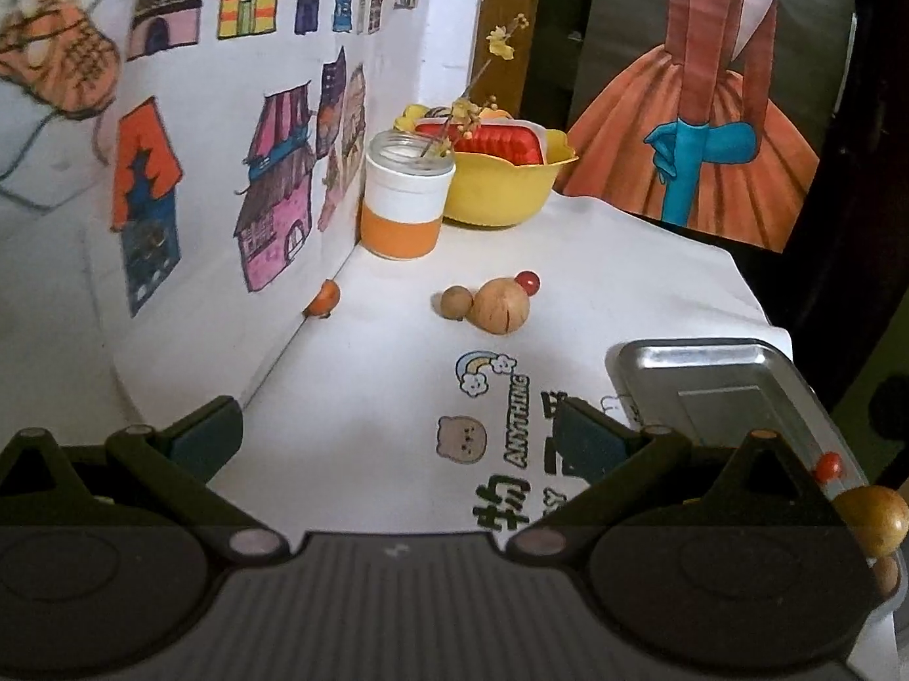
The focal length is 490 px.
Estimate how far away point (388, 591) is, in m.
0.049
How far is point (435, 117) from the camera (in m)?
0.557
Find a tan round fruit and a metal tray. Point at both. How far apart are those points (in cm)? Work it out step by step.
Tan round fruit: at (500, 303), depth ≈ 37.2 cm
Metal tray: at (715, 389), depth ≈ 34.3 cm
Gap across the image ≈ 20.5 cm
Depth gap = 37.2 - 34.3 = 2.9 cm
Total distance = √(gap across the image² + depth gap²) = √(20.5² + 2.9²) = 20.7 cm
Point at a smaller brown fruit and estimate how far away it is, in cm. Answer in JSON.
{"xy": [457, 300], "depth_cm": 39.0}
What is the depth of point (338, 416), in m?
0.295
